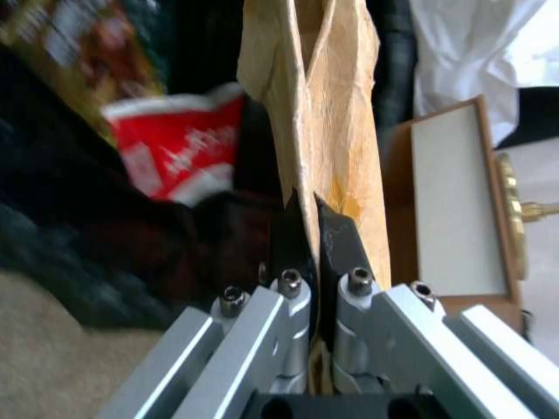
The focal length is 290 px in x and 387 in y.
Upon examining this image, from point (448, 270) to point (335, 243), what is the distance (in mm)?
597

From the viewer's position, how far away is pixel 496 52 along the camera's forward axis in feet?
2.04

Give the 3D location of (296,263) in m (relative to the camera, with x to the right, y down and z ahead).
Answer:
(0.006, 0.014, 0.099)

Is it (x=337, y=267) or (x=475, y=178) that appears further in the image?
(x=475, y=178)

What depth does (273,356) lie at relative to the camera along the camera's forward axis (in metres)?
0.08

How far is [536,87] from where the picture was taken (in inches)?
31.86

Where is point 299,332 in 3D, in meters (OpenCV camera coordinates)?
(0.006, 0.029, 0.090)

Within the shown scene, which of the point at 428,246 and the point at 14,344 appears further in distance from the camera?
the point at 428,246

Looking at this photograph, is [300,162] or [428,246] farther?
[428,246]

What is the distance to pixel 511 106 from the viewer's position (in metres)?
0.82

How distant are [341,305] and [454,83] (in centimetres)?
78.6

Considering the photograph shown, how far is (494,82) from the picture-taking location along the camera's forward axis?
2.445ft

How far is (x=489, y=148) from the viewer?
63.5cm

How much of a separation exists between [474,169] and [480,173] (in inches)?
0.58

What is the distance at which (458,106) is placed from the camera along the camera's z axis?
720mm

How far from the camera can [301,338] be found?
91 mm

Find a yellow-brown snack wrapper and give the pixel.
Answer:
(64, 52)
